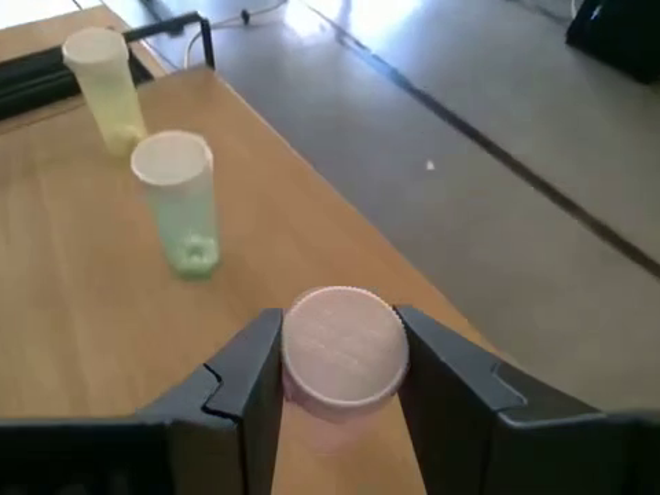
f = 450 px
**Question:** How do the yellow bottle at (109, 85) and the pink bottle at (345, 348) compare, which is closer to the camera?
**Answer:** The pink bottle.

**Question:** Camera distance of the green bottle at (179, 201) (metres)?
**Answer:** 0.156 metres.

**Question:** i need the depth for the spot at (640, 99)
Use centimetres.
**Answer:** 205.7 centimetres.

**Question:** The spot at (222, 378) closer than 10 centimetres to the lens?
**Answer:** Yes.

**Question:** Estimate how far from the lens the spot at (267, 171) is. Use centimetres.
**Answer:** 23.6 centimetres.

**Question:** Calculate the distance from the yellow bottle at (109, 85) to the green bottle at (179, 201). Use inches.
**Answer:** 3.3 inches.

